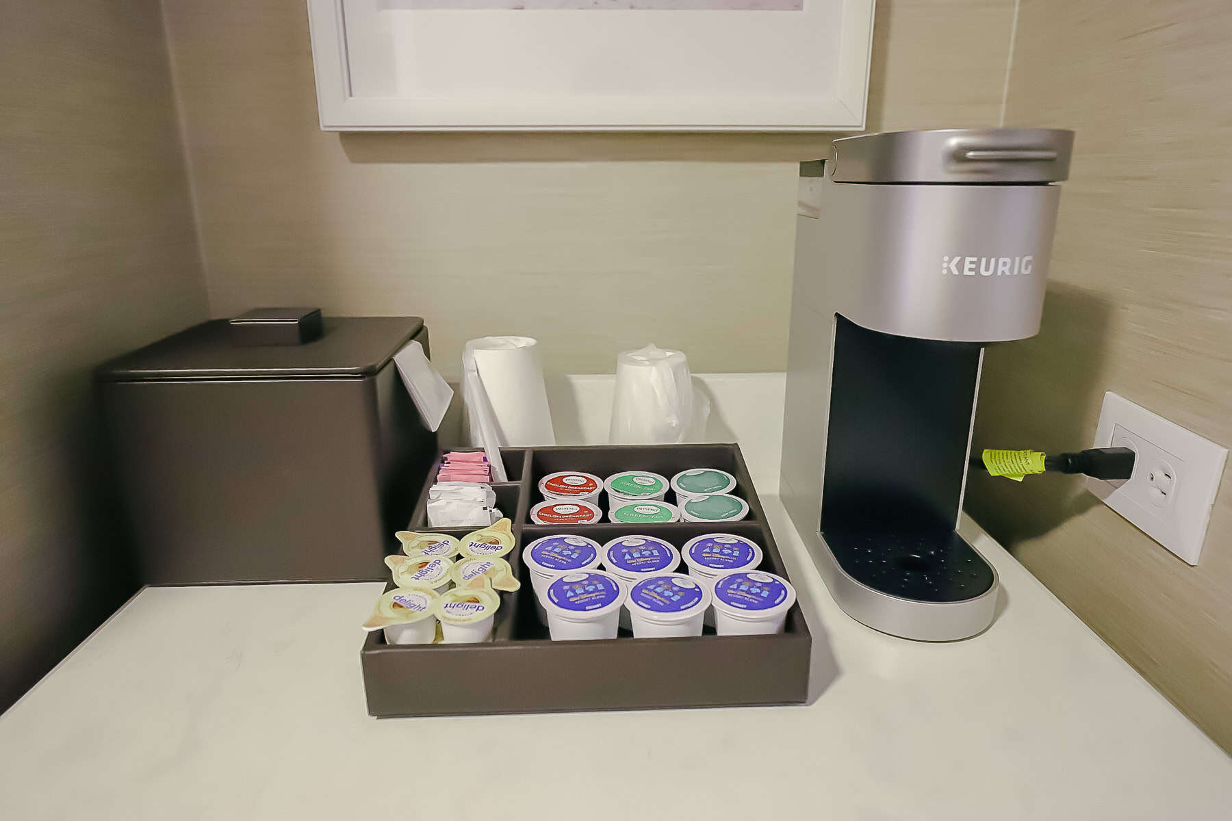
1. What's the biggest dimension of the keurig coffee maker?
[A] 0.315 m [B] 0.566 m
A
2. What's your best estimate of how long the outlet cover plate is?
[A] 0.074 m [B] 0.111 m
B
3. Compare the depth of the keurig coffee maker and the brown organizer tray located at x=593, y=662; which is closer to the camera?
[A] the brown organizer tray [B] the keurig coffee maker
A
